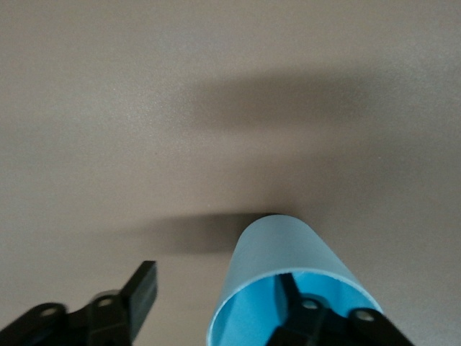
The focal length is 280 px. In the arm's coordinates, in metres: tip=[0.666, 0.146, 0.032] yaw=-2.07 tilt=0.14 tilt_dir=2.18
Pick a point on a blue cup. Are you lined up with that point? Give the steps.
Blue cup: pixel (281, 249)
Going straight down, the gripper lands at: (215, 281)
Gap right in the image ~ 0.035 m
Gap up in the image ~ 0.036 m
Image right, in the arm's axes = (cos(yaw), sin(yaw)) = (cos(-2.07), sin(-2.07)) = (-0.479, -0.878)
Image up, in the arm's axes = (-sin(yaw), cos(yaw)) = (0.878, -0.479)
Move = gap right * image right + gap up * image up = 0.035 * (-0.479, -0.878) + 0.036 * (0.878, -0.479) = (0.015, -0.048) m
New position = tip + move = (0.666, 0.146) + (0.015, -0.048) = (0.681, 0.098) m
Distance to move = sqrt(0.015**2 + (-0.048)**2) = 0.050 m
Lined up (within 0.02 m)? 0.050 >= 0.02, so no
